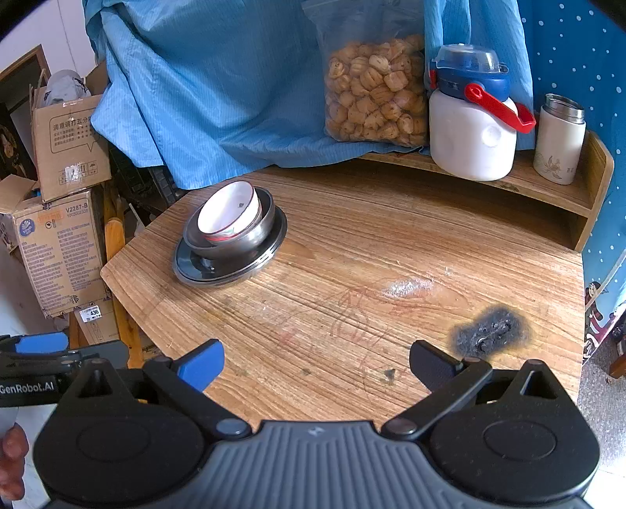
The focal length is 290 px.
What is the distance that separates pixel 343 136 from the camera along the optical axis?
40.9 centimetres

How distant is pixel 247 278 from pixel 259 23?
0.405 meters

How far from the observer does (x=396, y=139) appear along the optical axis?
36.7 cm

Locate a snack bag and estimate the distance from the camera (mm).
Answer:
(372, 90), 326 mm

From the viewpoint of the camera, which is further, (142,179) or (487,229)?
(142,179)

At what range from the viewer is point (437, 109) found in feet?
0.904

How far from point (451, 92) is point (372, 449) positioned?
12.97 inches

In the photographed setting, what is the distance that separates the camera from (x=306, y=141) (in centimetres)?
44.3

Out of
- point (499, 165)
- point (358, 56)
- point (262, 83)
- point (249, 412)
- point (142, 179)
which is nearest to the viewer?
point (249, 412)

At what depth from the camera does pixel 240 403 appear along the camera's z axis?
245 mm

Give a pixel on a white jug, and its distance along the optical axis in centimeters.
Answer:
(473, 133), 25.2 centimeters

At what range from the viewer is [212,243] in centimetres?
34.1

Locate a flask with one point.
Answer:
(560, 145)

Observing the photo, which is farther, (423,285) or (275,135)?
(275,135)

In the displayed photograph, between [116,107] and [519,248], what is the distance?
0.687 metres

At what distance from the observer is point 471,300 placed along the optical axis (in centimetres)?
27.2

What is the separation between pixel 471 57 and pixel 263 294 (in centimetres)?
36.0

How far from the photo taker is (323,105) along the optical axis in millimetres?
452

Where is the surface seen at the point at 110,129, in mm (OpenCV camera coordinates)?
(-380, -257, 384)

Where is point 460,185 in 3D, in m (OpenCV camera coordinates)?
(0.227, -0.136, 0.412)
